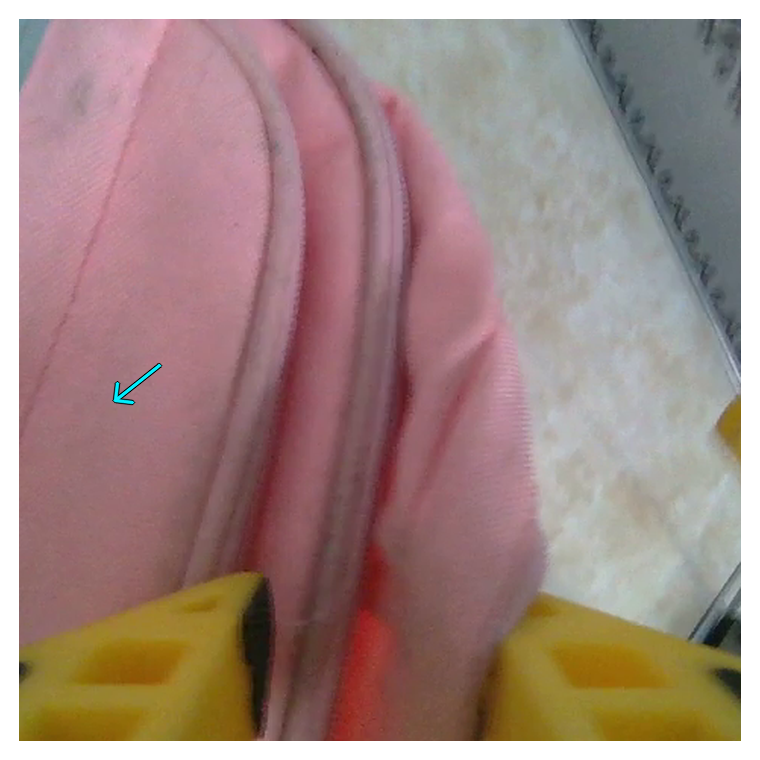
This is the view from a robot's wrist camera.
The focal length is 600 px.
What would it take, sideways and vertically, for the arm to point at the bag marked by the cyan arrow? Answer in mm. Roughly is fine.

52 mm to the left and 16 mm up.

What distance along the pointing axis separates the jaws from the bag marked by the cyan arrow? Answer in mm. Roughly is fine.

The bag marked by the cyan arrow is 40 mm ahead.

